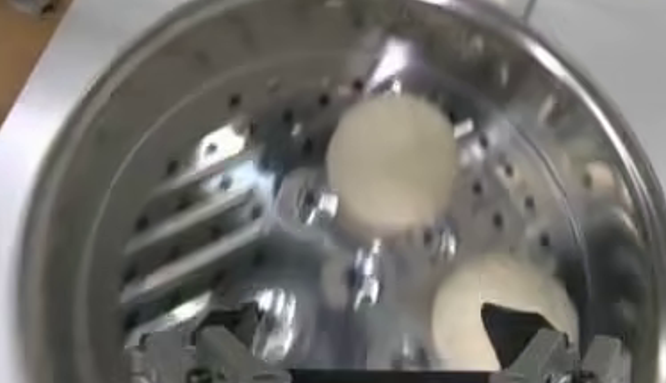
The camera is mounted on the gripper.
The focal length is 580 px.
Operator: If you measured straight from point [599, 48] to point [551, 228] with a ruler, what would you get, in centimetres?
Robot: 32.8 cm
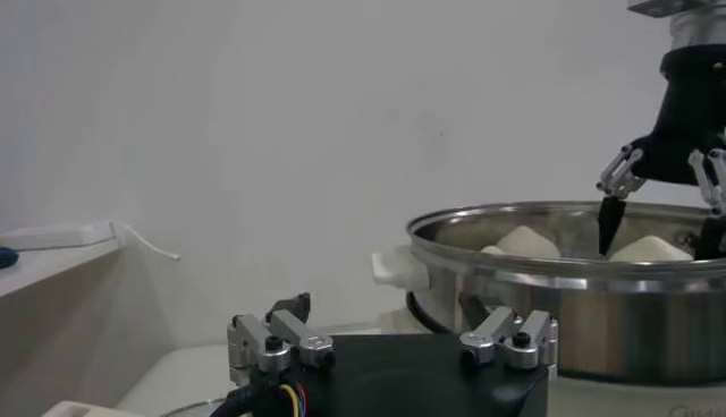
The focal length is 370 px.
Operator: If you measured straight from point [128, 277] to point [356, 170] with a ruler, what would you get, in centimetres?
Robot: 42.4 cm
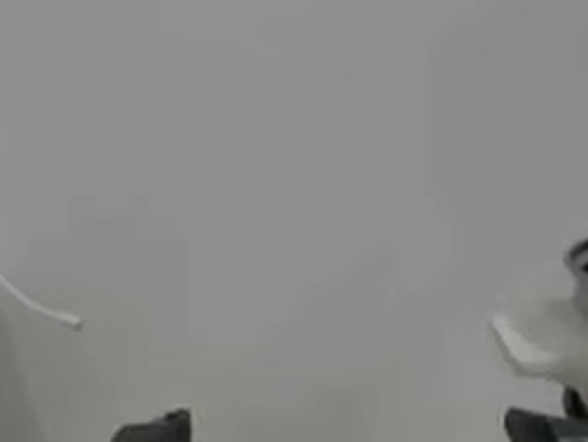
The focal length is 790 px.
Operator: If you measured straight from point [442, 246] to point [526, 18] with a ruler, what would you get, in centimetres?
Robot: 19.1 cm
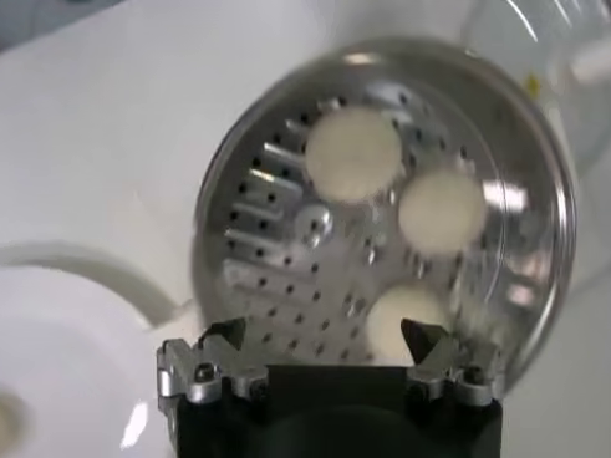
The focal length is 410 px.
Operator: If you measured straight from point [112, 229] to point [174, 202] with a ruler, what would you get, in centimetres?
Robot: 7.2 cm
